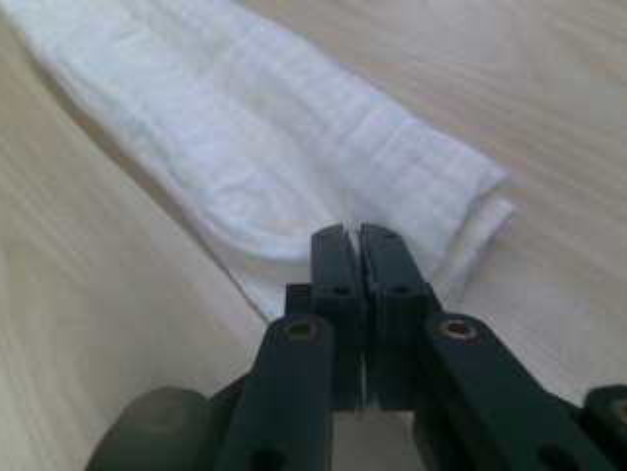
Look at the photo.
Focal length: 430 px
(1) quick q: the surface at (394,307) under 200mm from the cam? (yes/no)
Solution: Yes.
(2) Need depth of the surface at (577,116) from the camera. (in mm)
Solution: 131mm.
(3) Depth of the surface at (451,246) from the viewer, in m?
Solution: 0.097m.
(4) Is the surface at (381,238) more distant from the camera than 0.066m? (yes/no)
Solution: Yes.
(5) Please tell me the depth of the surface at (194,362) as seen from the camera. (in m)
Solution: 0.115m.
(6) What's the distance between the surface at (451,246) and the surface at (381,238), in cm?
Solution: 1.8cm.
